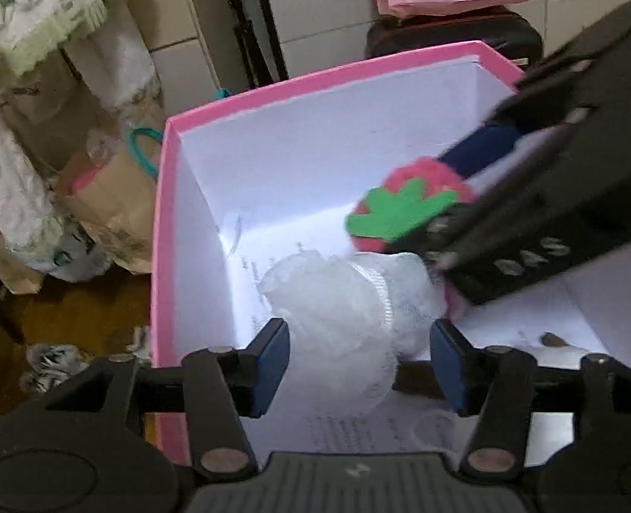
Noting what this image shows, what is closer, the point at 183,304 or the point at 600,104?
the point at 600,104

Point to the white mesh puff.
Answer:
(350, 297)

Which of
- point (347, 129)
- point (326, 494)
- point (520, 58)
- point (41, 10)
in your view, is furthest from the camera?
point (520, 58)

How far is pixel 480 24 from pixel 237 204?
74.0 cm

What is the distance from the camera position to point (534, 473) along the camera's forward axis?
5.6 cm

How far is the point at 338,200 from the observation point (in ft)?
1.066

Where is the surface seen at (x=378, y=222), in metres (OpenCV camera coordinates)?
(0.028, -0.015, 0.201)

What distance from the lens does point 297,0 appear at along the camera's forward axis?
868 mm

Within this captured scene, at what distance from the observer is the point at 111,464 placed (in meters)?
0.057

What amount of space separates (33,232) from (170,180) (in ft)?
2.064

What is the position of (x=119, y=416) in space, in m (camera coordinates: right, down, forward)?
(-0.035, 0.029, 0.072)

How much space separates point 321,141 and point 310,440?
0.181 metres

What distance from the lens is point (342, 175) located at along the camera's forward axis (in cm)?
30.9

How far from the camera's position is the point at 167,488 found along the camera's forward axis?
0.175 ft

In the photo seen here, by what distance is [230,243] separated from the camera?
320 millimetres

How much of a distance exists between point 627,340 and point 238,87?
46.99 inches

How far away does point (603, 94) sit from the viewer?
0.121 meters

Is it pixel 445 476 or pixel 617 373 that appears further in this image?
pixel 617 373
